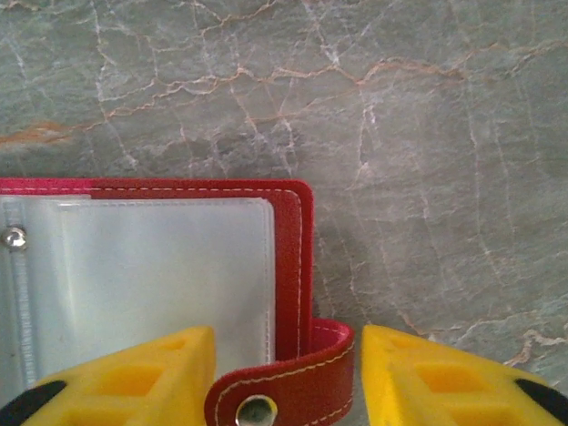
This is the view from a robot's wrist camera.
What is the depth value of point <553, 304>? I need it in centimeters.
Approximately 11 centimeters

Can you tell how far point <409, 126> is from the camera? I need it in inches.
Approximately 4 inches

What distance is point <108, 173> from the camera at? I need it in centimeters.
Approximately 10 centimeters

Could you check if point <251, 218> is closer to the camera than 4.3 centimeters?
No

